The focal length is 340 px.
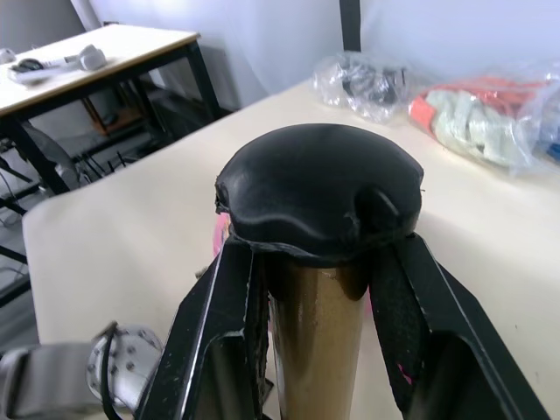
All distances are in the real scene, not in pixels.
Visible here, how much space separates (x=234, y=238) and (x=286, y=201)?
17 mm

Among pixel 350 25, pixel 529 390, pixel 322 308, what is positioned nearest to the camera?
pixel 529 390

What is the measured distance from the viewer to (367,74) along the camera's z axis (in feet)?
2.173

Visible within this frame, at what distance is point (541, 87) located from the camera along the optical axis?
49.5 cm

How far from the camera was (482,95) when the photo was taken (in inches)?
20.68

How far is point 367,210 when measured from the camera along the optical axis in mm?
65

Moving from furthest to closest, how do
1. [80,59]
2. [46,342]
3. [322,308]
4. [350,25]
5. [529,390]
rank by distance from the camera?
[80,59] → [350,25] → [46,342] → [322,308] → [529,390]

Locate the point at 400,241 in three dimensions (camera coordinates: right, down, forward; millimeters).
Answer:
(25, 6, 71)

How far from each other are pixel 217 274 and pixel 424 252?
0.042m

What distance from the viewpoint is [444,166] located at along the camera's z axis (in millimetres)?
507

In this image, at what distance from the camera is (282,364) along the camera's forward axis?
104mm

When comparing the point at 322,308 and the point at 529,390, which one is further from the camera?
the point at 322,308

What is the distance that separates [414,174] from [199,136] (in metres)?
0.753

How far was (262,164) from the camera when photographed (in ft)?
0.225

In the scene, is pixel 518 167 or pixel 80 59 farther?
pixel 80 59

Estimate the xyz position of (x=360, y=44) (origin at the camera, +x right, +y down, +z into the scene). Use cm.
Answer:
(22.0, -46.2, 93.6)

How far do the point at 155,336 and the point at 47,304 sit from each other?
269mm

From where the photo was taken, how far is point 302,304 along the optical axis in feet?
0.269

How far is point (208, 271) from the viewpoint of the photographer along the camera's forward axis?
6.7cm

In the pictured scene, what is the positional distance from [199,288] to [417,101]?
615 millimetres

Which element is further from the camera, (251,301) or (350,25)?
(350,25)

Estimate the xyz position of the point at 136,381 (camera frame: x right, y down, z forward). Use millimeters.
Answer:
(-110, 129, 254)

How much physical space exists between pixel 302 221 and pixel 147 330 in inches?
10.70
